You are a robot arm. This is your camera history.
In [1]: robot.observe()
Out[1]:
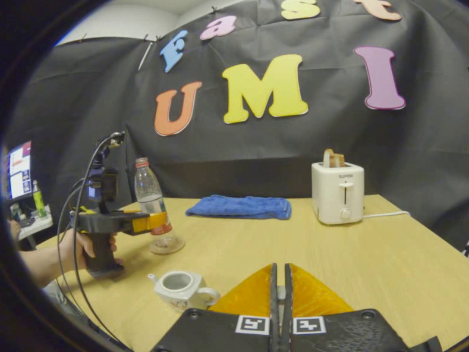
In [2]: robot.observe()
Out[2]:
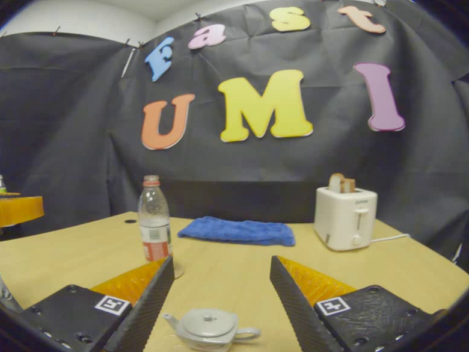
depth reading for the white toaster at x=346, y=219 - 0.391 m
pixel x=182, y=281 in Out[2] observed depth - 0.314 m
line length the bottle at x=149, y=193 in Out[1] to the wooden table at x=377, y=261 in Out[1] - 0.454 m
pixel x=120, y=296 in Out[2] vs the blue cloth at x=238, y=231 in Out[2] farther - the blue cloth at x=238, y=231 in Out[2]
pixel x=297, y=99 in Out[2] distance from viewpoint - 0.643 m
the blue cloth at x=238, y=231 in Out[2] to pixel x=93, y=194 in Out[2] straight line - 0.883 m
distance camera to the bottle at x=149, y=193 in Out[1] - 0.350 m
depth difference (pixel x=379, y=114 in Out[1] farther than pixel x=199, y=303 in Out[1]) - 0.289 m
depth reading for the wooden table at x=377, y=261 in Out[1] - 0.230 m
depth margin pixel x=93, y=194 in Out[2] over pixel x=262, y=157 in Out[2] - 0.179 m
